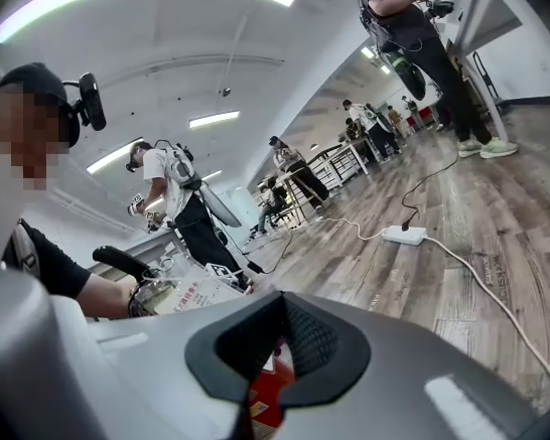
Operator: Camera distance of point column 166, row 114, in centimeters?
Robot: The depth is 272.1cm.
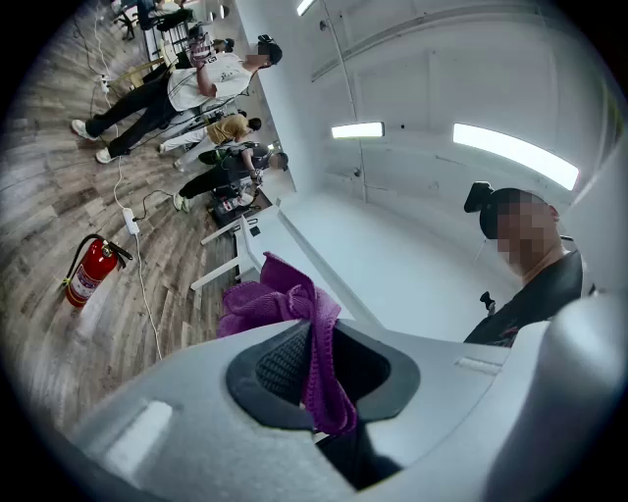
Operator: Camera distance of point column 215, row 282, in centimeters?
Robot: The depth is 172.2cm.
